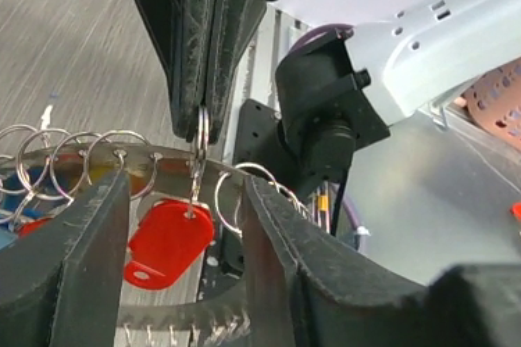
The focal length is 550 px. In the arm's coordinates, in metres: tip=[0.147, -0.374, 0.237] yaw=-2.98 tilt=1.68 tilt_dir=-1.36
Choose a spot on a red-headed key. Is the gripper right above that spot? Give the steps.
Red-headed key: at (170, 238)
Going straight down, the gripper lands at: (137, 247)
Gap right in the picture ≈ 0.009 m
Gap up in the picture ≈ 0.004 m
Picture right, in the arm's axes = (cos(yaw), sin(yaw)) = (cos(-2.98), sin(-2.98)) = (-0.987, -0.161)
Picture up, in the arm's axes = (-sin(yaw), cos(yaw)) = (0.161, -0.987)
Move = gap right * picture right + gap up * picture up = 0.009 * (-0.987, -0.161) + 0.004 * (0.161, -0.987) = (-0.008, -0.005) m
Target = tip + move = (0.147, -0.374) + (-0.008, -0.005) = (0.139, -0.379) m
Distance to move = sqrt((-0.008)^2 + (-0.005)^2) = 0.009 m
Lined up (within 0.02 m)? 0.009 < 0.02, so yes
